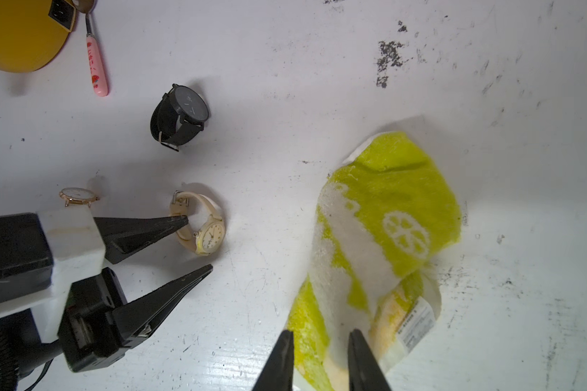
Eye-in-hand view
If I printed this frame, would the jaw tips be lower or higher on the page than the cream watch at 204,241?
lower
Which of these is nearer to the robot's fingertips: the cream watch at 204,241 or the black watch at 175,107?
the cream watch
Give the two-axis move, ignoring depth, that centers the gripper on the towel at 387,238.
right by 42 millimeters / up by 1 millimeter
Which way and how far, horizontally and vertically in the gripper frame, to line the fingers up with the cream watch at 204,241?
left by 117 millimeters / down by 49 millimeters
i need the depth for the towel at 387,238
154 millimeters
